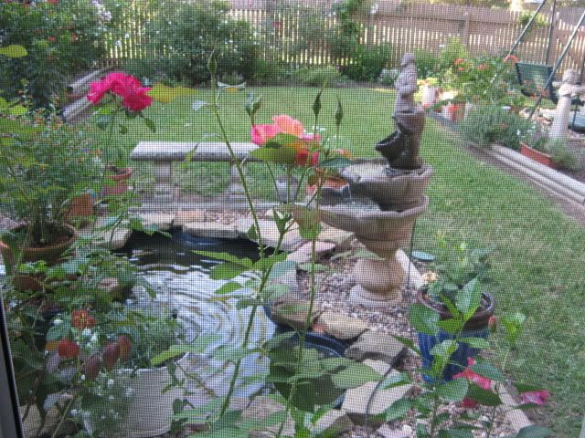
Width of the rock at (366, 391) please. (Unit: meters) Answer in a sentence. Measured across, the rock at (366, 391) comes to 0.26m.
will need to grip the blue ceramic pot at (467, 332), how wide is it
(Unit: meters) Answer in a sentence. Measured across, the blue ceramic pot at (467, 332) comes to 0.32m.
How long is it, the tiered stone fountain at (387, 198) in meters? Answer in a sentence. The longest visible dimension of the tiered stone fountain at (387, 198) is 1.21m.
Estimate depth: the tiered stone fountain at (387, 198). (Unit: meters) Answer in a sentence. The z-distance from the camera to the tiered stone fountain at (387, 198) is 4.37m.
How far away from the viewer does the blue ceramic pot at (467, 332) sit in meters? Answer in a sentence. The distance between the lens and the blue ceramic pot at (467, 332) is 3.57m.
